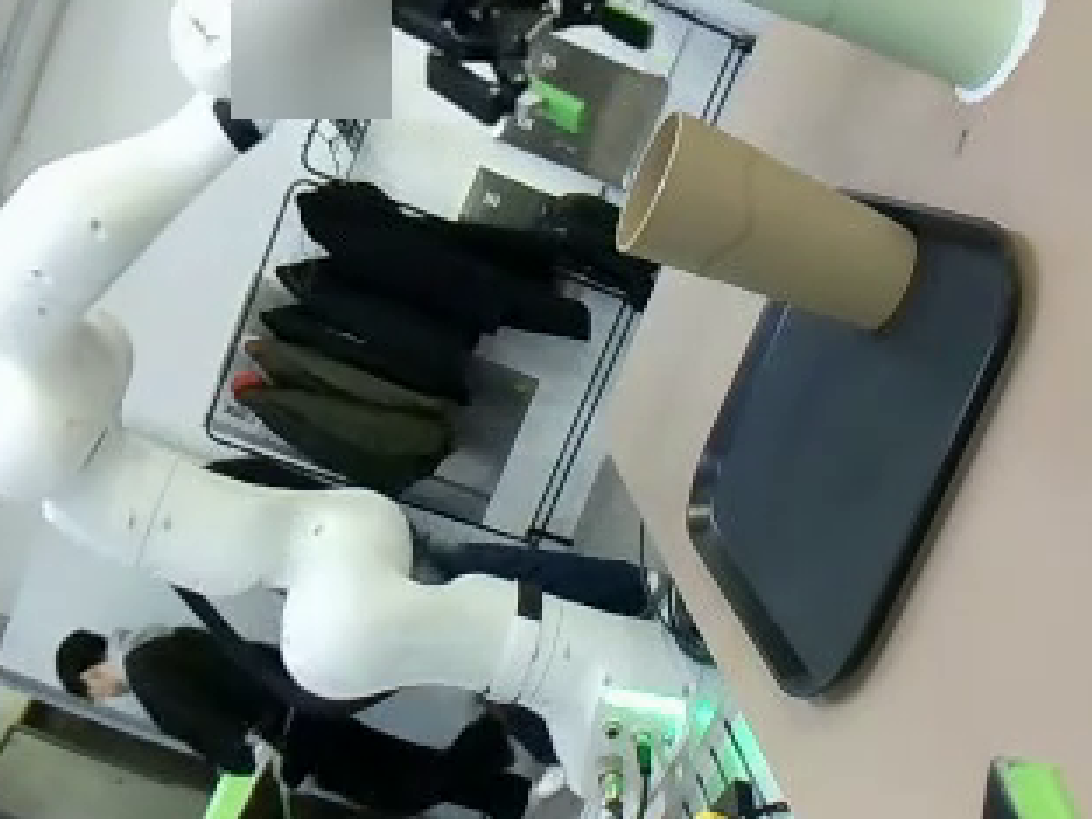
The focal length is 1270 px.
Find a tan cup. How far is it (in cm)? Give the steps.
Position in the image: (719, 208)
Opposite edges: (752, 288), (790, 168)
Span in the image = sqrt((790 - 752)**2 + (288 - 168)**2) = 126 px
Physical span ~ 6.9 cm
Depth = focal length * physical span / span in the image = 1270 * 6.9 / 126 = 69.5 cm
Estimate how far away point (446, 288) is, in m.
4.181
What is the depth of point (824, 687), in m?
0.609
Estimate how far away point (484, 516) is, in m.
4.643
